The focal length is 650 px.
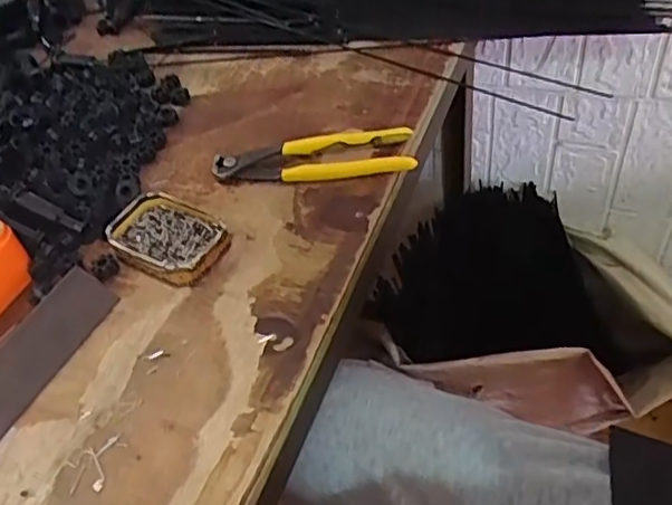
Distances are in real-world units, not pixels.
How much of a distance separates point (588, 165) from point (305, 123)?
0.377 m

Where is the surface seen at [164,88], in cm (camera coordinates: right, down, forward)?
(-16.7, -15.9, 62.9)

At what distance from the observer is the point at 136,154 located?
564 mm

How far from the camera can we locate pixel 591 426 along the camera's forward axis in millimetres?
826

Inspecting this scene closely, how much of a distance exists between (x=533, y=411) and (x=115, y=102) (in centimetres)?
59.7

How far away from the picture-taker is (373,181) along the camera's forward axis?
0.505 m

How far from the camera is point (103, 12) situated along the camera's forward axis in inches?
29.48

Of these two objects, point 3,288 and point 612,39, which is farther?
point 612,39

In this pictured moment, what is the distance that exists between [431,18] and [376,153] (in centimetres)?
23.8

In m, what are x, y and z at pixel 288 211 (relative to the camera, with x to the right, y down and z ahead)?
(-0.037, -0.032, 0.506)

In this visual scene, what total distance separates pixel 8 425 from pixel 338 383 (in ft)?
0.718

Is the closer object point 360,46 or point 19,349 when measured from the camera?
point 19,349

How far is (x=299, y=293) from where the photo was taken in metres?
0.451

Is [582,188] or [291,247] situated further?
[582,188]

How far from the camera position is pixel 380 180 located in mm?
506

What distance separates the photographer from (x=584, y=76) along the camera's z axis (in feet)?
2.189

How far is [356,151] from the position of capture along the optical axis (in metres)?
0.538

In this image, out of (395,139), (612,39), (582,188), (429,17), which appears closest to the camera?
(395,139)

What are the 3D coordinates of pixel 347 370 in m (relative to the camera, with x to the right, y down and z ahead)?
(0.009, 0.088, 0.483)

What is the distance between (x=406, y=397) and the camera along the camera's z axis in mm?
460

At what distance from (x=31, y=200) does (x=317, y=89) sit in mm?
266

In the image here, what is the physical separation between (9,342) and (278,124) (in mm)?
283

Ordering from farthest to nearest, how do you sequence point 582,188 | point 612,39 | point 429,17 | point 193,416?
point 582,188 → point 429,17 → point 612,39 → point 193,416
